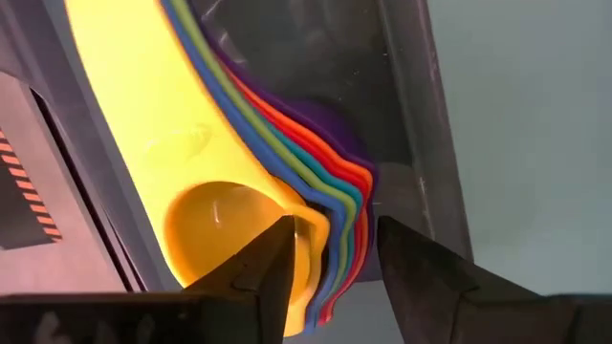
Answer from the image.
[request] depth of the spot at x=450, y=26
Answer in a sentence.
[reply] From where the picture was taken, the spot at x=450, y=26 is about 123 millimetres away.
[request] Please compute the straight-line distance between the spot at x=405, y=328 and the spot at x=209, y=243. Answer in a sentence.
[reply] The vector from the spot at x=405, y=328 to the spot at x=209, y=243 has a length of 74 millimetres.
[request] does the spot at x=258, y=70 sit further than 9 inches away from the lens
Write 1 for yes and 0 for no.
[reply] 0
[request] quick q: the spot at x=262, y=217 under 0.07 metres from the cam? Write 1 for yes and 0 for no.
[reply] 0
